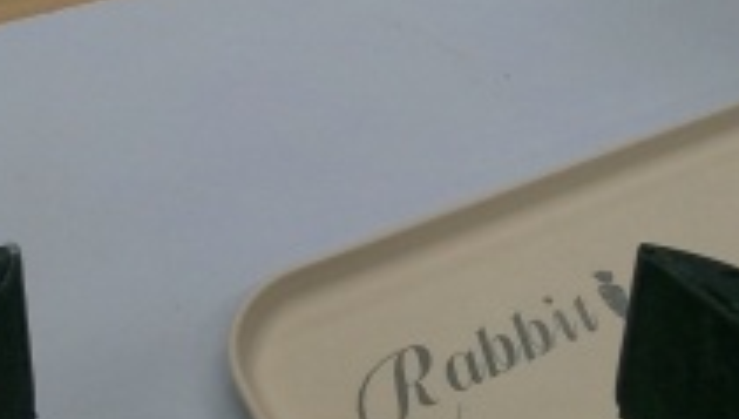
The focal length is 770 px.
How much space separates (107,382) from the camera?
220 millimetres

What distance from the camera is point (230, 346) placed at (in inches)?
8.67

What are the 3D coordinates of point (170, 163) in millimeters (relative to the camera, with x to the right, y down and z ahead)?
(-79, -18, 297)

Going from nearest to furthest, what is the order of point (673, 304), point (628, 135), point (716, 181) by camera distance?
1. point (673, 304)
2. point (716, 181)
3. point (628, 135)

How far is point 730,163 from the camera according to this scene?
31.7cm

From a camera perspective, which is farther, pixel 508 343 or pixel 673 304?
pixel 508 343

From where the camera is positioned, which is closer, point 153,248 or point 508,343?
point 508,343

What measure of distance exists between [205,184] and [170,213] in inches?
0.77

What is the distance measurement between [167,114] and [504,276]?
15.7 cm

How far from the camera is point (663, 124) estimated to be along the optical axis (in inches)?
13.21

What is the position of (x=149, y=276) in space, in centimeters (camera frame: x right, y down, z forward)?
(-7.5, 2.3, 25.2)

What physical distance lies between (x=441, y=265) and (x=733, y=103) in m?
0.15

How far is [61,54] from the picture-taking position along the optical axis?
0.35 meters

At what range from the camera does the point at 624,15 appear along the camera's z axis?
1.326 ft

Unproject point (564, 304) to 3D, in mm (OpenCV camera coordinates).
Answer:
(61, 31, 256)

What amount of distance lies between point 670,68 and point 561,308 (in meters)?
0.17

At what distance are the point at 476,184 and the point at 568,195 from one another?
0.106 ft

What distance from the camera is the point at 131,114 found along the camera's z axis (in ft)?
1.05

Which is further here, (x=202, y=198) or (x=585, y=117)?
(x=585, y=117)

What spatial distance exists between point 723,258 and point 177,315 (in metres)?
0.18

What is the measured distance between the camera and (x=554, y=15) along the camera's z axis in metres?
0.40

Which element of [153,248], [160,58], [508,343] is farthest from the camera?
[160,58]

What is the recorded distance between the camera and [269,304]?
23.8cm
